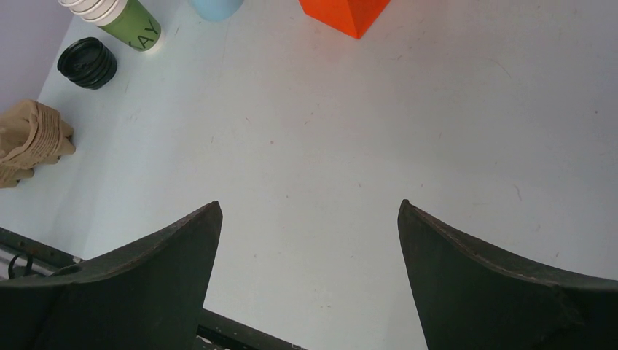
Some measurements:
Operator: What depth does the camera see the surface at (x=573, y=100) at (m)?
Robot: 0.354 meters.
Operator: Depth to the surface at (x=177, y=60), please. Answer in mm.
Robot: 566 millimeters.
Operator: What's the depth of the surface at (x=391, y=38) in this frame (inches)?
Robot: 17.5 inches.
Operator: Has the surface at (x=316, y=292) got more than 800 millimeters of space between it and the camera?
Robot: No.
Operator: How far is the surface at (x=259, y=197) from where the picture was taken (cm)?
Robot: 44.6 centimeters.
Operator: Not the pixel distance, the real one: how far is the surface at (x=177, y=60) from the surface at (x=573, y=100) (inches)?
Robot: 23.4 inches.
